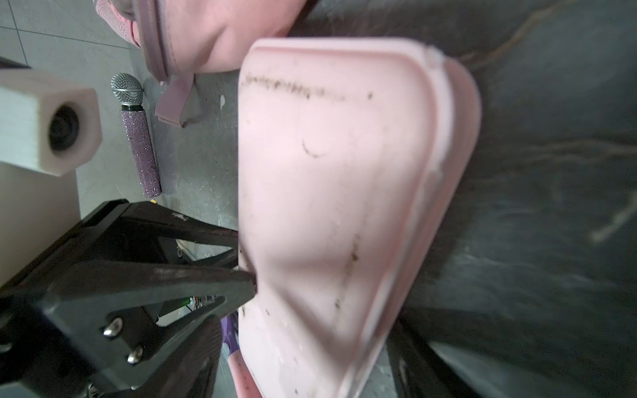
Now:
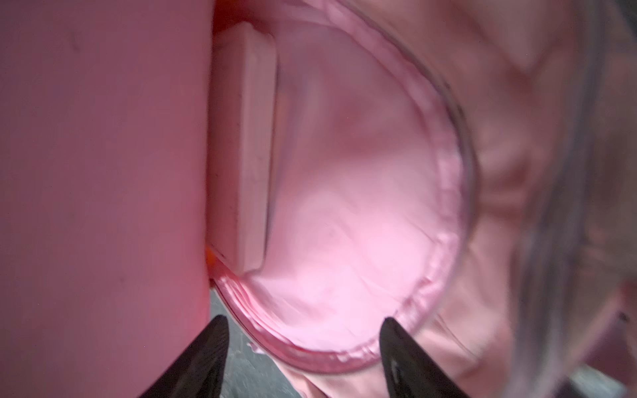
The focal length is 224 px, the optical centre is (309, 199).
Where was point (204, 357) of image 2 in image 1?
on the gripper
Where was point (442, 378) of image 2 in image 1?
on the gripper
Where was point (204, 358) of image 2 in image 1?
on the gripper
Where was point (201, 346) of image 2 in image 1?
on the gripper
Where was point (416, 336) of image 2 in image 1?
out of view
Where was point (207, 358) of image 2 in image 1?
on the gripper
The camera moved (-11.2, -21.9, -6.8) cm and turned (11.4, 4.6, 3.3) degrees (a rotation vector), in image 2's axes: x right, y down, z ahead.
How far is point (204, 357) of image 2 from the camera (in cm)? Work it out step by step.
Match in image 1: it moves with the camera, so can't triangulate
Estimated depth ~ 7.8 cm
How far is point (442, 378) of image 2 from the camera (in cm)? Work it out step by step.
Match in image 1: it moves with the camera, so can't triangulate
Estimated depth ~ 6.1 cm
